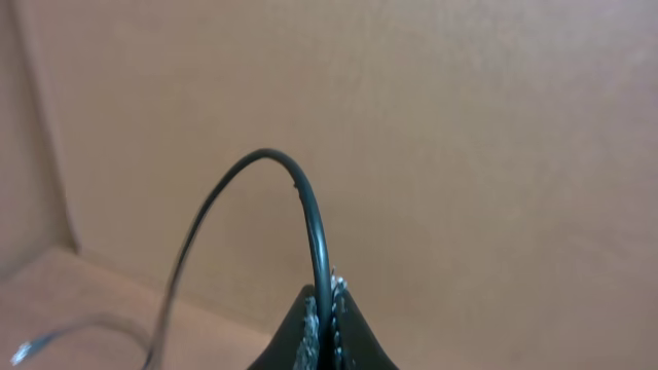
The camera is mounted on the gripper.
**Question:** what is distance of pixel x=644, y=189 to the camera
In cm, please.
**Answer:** 34.5cm

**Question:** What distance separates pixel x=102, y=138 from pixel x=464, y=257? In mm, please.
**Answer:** 572mm

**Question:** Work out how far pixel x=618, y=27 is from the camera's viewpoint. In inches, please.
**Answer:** 11.2in

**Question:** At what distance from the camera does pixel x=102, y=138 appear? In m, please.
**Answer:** 0.522m

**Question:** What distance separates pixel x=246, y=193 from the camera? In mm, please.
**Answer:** 497mm

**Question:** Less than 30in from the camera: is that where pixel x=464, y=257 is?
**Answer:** yep

